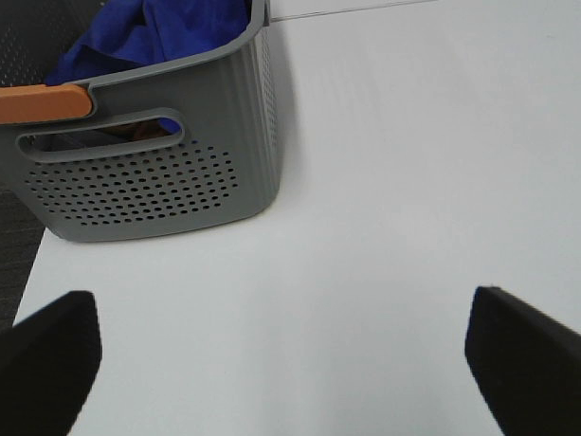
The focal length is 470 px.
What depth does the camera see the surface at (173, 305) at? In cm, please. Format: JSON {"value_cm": 41.3}
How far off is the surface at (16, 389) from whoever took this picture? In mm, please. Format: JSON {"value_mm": 86}
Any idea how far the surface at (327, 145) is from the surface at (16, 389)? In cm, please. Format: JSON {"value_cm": 45.3}
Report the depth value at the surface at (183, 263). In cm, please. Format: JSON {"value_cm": 43.8}
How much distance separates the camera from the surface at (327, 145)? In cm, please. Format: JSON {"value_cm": 51.5}
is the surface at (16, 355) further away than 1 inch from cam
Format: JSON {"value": true}
